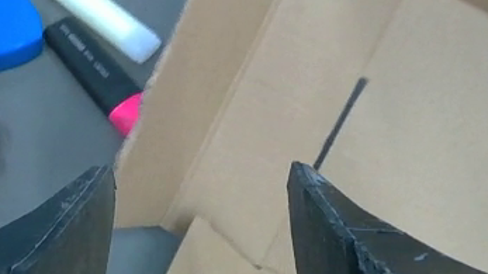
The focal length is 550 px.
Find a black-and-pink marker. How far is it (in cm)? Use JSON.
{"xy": [90, 63], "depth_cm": 33.6}
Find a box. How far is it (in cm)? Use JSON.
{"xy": [487, 138], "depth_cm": 28.6}
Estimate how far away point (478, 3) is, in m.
0.28
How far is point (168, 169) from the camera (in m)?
0.27
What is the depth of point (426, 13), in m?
0.29
